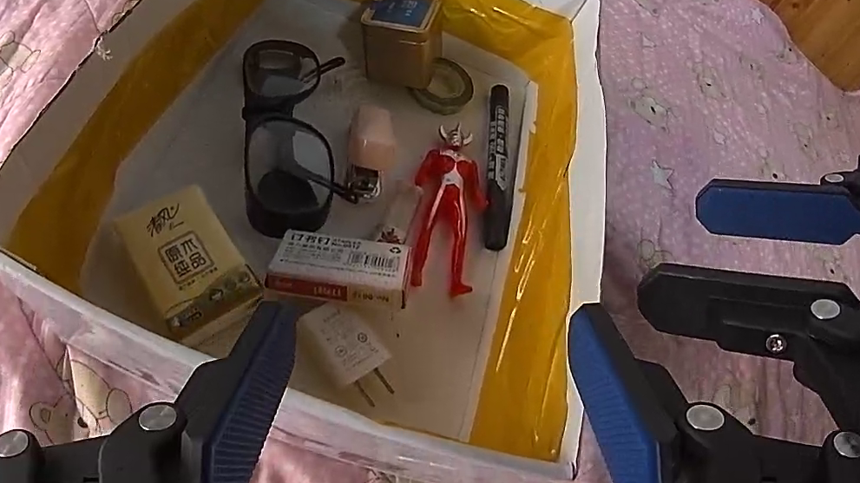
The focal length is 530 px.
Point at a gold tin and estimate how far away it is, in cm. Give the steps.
Location: (400, 36)
Opposite edges: (361, 39), (440, 40)
Apparent size = sqrt((440 - 361)^2 + (40 - 39)^2) = 79 px
Actual size ≈ 5.3 cm
Distance = focal length * actual size / apparent size = 530 * 5.3 / 79 = 35.6 cm
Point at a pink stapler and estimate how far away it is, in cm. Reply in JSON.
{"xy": [367, 145], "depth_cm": 30.5}
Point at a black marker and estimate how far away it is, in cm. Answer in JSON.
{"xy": [499, 166], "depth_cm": 35.5}
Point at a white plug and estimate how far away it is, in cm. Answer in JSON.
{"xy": [348, 353], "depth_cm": 25.1}
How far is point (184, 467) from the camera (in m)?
0.07
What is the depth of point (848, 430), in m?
0.06
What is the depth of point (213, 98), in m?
0.32
